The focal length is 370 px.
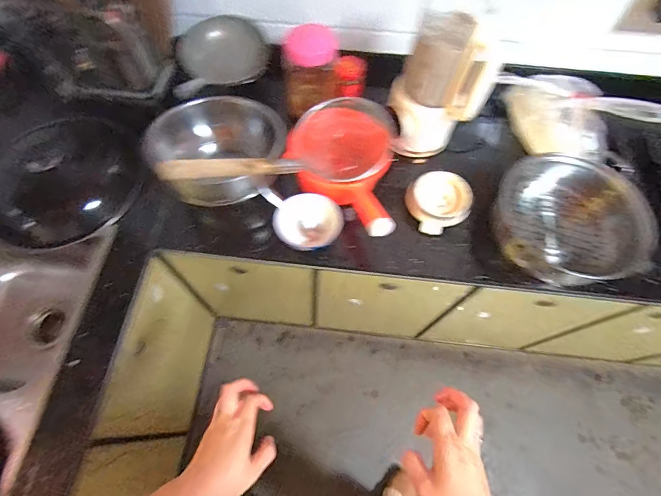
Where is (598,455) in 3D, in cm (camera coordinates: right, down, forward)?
(90.8, 70.2, 130.7)

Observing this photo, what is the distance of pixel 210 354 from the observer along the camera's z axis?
54.12 inches

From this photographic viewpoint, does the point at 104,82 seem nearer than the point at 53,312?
Yes

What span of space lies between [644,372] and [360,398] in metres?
1.101

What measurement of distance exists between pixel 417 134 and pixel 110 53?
2.218ft

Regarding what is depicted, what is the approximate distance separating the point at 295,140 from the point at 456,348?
108.3 cm

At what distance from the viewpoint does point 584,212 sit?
30.64 inches

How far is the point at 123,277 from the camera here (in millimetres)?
724

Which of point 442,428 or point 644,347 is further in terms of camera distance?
point 644,347

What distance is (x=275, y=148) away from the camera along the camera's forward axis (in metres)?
0.702

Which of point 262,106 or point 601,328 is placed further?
point 601,328

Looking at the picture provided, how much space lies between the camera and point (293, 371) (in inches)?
54.90

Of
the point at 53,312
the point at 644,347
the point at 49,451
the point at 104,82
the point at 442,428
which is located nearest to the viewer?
the point at 442,428

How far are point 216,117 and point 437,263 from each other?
2.123 ft

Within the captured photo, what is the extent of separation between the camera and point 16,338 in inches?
32.62

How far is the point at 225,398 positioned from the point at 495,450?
123.3 cm

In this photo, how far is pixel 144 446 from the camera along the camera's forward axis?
0.854 m

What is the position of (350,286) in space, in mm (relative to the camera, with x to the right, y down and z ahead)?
(74, 143, 1399)

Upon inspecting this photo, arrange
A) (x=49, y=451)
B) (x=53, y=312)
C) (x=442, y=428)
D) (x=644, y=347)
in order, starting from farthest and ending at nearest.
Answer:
(x=644, y=347) > (x=53, y=312) > (x=49, y=451) > (x=442, y=428)

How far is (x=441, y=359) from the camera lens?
1.442 metres

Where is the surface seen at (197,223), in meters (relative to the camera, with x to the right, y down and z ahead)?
(-0.314, -0.058, 0.852)

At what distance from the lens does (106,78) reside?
76.9 cm

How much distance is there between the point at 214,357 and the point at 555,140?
4.125 feet
